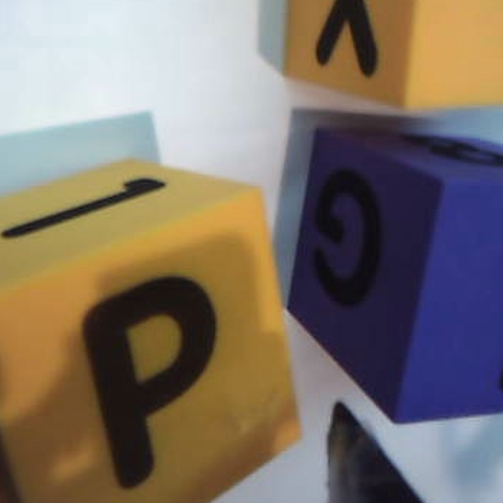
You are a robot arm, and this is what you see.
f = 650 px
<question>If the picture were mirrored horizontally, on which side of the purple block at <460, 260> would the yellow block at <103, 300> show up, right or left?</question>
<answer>Right</answer>
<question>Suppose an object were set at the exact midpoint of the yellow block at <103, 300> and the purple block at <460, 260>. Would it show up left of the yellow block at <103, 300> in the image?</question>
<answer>No</answer>
